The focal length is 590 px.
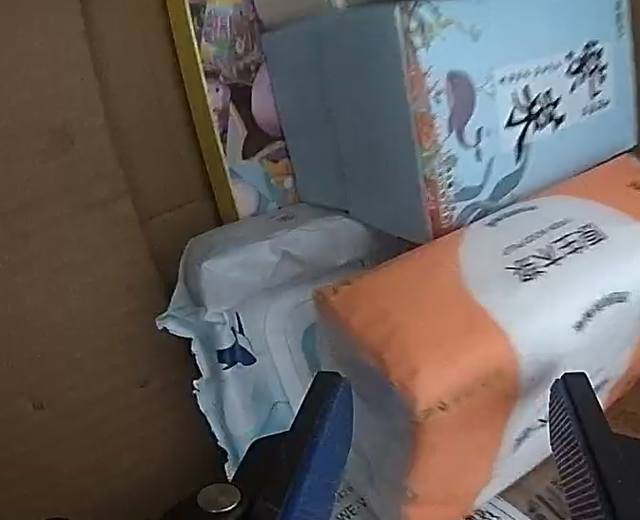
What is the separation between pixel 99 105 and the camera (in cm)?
17.5

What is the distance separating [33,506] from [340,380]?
155mm

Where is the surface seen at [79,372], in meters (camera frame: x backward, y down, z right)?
(-0.191, 0.038, -0.086)

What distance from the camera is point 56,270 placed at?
18.0 centimetres

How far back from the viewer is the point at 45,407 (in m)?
0.187

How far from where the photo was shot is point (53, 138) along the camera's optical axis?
171mm

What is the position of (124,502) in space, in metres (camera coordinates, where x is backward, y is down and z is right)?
(-0.207, 0.093, -0.081)

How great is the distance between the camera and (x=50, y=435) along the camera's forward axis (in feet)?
0.621

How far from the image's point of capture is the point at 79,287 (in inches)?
7.28

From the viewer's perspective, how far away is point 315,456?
0.094m

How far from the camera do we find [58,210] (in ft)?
0.579

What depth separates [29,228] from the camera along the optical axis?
173mm

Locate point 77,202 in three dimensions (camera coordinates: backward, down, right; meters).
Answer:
(-0.179, -0.017, -0.080)
